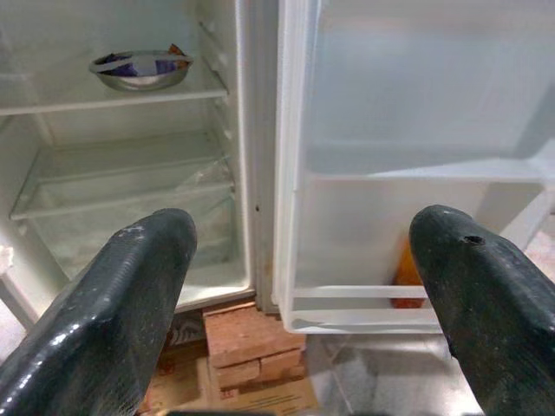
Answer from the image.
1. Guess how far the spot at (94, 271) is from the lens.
From the viewpoint of this photo, the spot at (94, 271) is 6.4 centimetres away.
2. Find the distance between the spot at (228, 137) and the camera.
The spot at (228, 137) has a depth from the camera of 64.8 centimetres.
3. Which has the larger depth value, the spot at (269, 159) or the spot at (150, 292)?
When the spot at (269, 159) and the spot at (150, 292) are compared by camera distance, the farther is the spot at (269, 159).
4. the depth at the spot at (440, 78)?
The photo places the spot at (440, 78) at a depth of 42.4 centimetres.
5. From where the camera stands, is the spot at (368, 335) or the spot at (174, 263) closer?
The nearer to the camera, of the spot at (368, 335) and the spot at (174, 263), is the spot at (174, 263).
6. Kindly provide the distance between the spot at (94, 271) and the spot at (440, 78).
Straight-line distance, the spot at (94, 271) to the spot at (440, 78): 45.6 centimetres.
